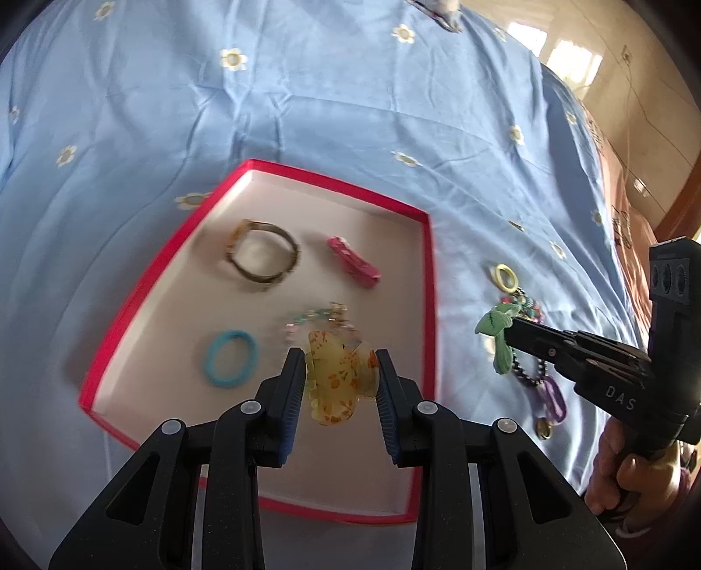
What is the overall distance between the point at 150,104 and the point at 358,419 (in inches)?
19.46

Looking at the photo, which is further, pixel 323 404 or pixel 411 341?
pixel 411 341

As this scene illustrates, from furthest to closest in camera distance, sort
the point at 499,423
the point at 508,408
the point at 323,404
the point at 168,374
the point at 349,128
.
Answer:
the point at 349,128, the point at 508,408, the point at 168,374, the point at 323,404, the point at 499,423

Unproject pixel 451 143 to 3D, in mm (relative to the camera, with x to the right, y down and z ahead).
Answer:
(211, -271, 423)

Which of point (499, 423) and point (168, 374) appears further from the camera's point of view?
point (168, 374)

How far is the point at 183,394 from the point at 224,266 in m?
0.11

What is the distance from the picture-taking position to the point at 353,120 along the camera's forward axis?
384mm

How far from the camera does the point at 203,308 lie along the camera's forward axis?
181 millimetres

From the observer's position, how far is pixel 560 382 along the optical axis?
20.8 cm

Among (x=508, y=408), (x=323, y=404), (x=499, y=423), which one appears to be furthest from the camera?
(x=508, y=408)

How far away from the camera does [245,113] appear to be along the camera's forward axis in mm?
337

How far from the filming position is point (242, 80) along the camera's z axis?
30.4cm

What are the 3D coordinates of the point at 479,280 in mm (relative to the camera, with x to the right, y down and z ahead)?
(157, -9, 271)

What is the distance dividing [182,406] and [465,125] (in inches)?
23.79

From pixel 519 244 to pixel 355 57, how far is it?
0.41 m

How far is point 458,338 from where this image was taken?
219 mm

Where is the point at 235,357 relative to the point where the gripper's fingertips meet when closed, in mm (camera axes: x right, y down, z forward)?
(-68, 11, 37)

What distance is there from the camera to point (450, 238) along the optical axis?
11.68 inches

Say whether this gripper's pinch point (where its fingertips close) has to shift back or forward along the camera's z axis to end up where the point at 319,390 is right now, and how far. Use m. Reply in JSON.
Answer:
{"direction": "back", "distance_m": 0.024}

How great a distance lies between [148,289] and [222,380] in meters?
0.08

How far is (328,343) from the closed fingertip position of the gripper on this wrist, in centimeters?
2.0

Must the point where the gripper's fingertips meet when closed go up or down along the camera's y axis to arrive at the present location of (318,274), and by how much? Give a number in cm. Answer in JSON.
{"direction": "up", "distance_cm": 4.6}

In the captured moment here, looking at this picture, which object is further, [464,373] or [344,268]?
[344,268]

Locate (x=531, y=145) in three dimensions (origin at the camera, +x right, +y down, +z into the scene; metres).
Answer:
(0.465, -0.342, 0.457)

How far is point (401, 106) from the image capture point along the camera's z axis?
39.7 centimetres

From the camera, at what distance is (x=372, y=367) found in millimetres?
111

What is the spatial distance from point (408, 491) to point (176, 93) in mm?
541
